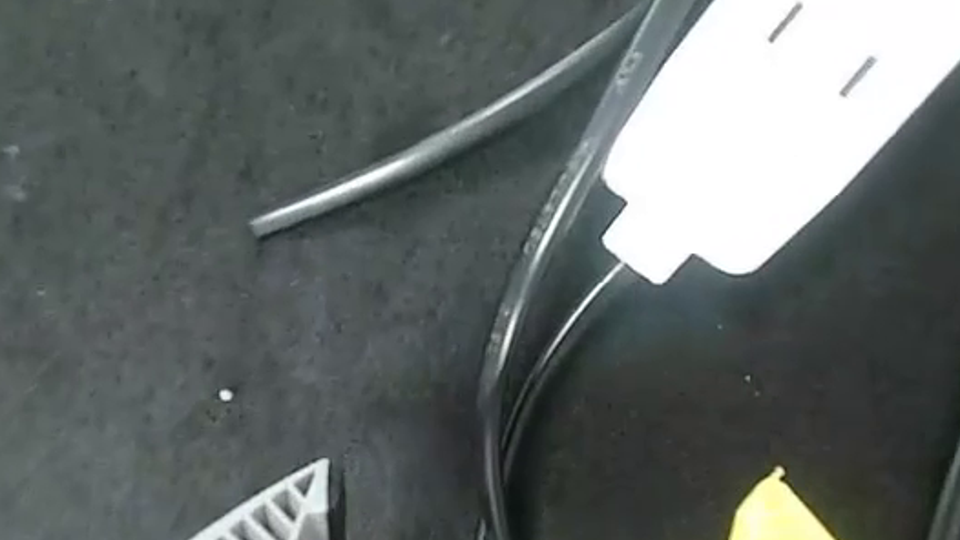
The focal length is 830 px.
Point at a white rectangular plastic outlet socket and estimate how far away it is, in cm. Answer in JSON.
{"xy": [783, 99], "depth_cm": 11.4}
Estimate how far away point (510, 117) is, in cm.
13.7
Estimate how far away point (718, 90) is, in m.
0.115
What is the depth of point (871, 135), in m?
0.113
